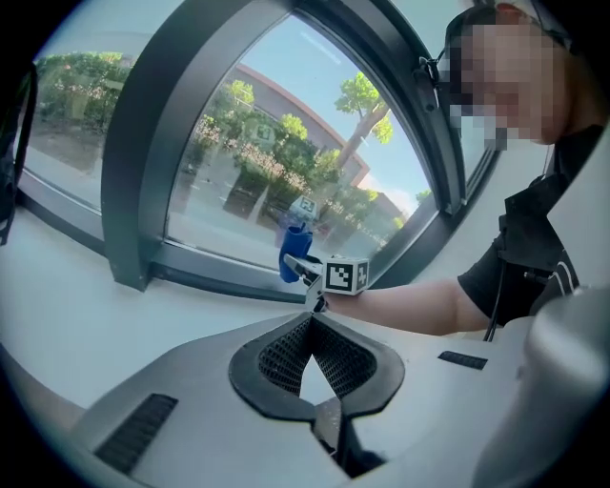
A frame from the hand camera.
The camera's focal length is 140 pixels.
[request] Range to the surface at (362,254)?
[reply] 0.624 m
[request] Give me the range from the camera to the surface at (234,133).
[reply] 0.233 m
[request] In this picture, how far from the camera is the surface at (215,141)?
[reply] 0.226 m
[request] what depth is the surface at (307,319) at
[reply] 0.095 m
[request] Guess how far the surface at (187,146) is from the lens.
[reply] 0.194 m
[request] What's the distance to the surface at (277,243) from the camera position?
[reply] 0.437 m
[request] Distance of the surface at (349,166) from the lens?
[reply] 0.363 m
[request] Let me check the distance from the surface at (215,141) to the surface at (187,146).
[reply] 0.058 m
